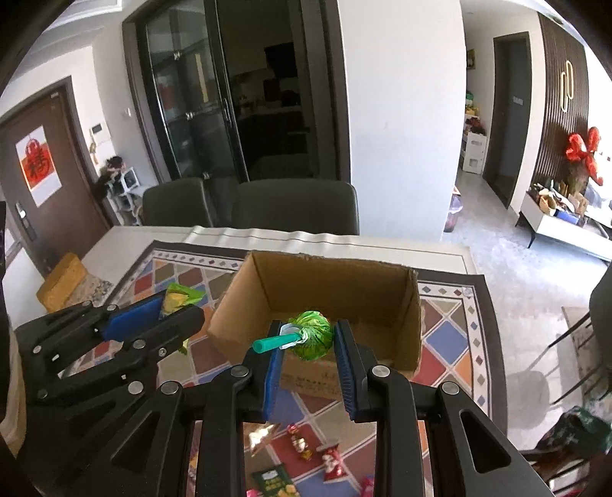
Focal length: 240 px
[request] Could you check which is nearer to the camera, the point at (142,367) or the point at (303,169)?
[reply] the point at (142,367)
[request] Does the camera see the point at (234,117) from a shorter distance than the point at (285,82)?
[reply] yes
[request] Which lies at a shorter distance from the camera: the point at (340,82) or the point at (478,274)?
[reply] the point at (478,274)
